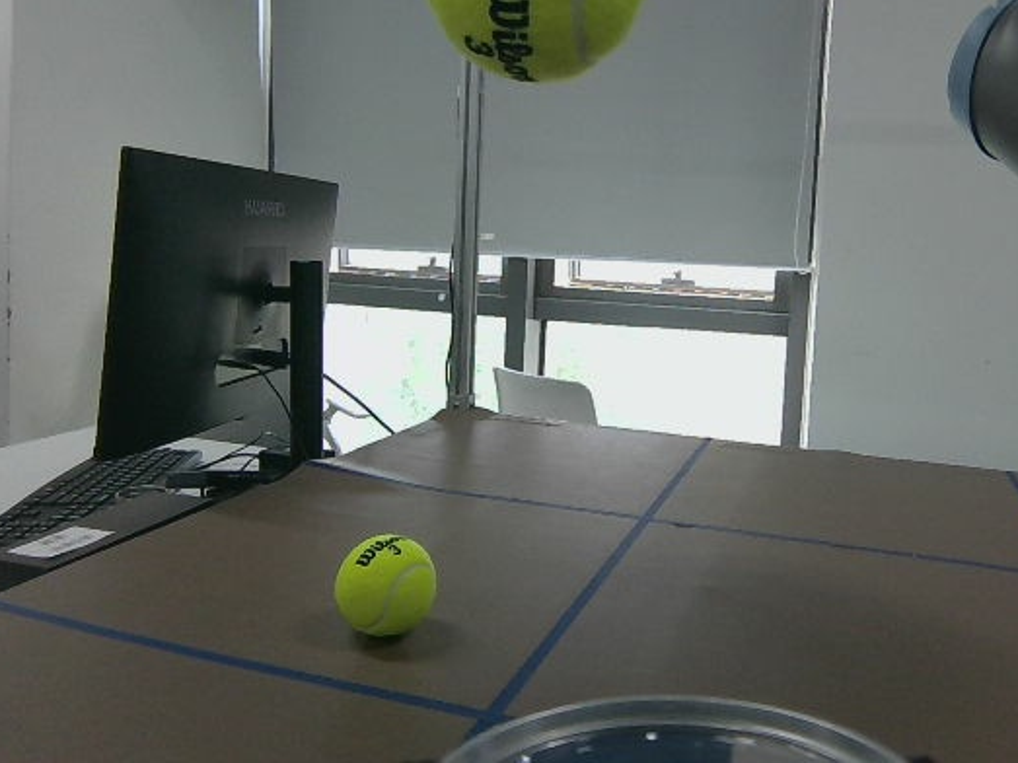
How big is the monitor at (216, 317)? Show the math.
Physical size ≈ 31.9 cm
Opposite edges: (209, 434), (227, 164)
Size in the image = √((227 - 209)² + (434 - 164)²) = 271 px
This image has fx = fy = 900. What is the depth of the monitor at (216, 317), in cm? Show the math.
Distance from the camera = focal length · physical size / size in the image = 900 · 31.9 / 271 = 105.9 cm
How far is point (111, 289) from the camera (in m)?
0.88
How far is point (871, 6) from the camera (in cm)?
239.2
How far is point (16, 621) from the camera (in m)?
0.62
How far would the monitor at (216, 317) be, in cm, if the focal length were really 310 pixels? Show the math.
Distance from the camera = focal length · physical size / size in the image = 310 · 31.9 / 271 = 36.5 cm
